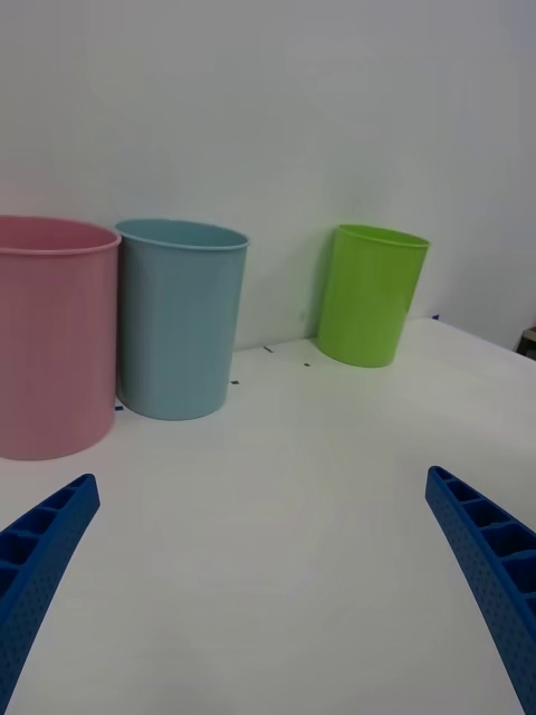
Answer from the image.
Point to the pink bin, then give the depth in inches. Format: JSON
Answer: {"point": [51, 335], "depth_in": 16.0}
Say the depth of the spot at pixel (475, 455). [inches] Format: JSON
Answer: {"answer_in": 22.8}
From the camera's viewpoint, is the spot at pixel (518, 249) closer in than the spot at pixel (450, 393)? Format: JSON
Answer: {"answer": false}
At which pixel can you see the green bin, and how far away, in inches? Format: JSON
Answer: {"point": [367, 296], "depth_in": 29.0}
